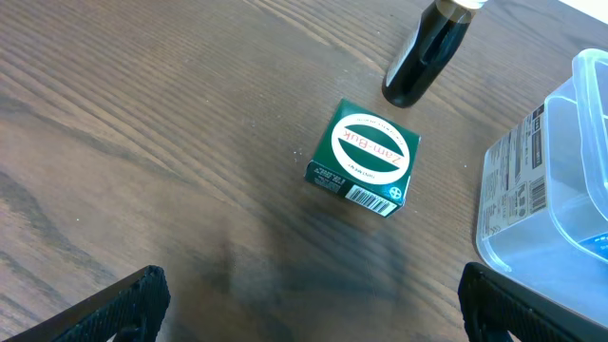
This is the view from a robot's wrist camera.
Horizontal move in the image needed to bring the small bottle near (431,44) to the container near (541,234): right.
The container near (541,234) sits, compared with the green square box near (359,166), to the right in the photo.
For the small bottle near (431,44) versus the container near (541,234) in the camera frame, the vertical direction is up.
